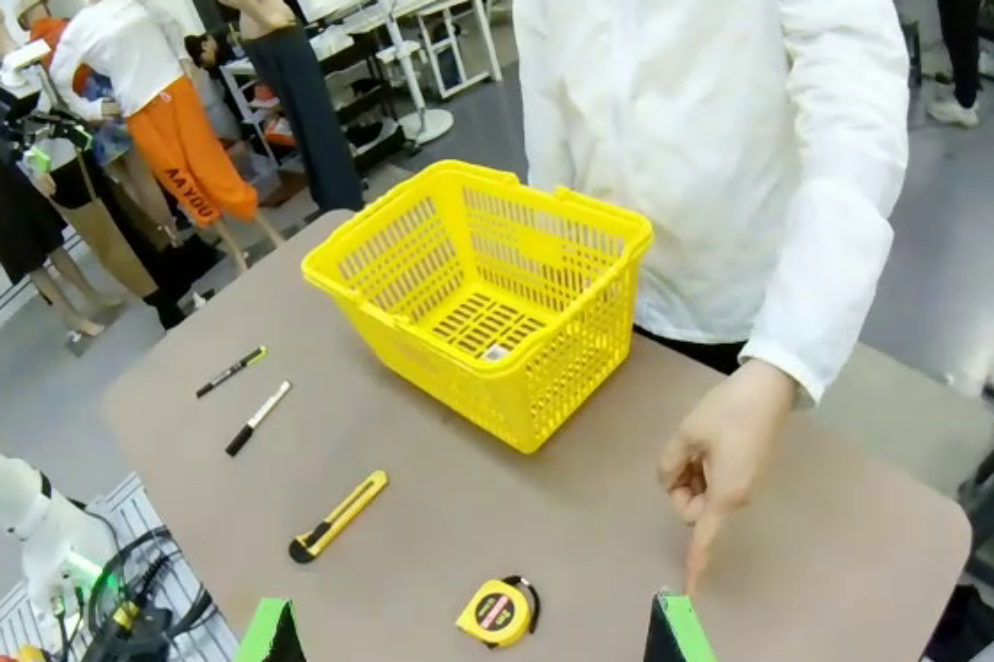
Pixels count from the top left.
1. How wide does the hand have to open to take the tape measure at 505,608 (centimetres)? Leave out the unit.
6.7
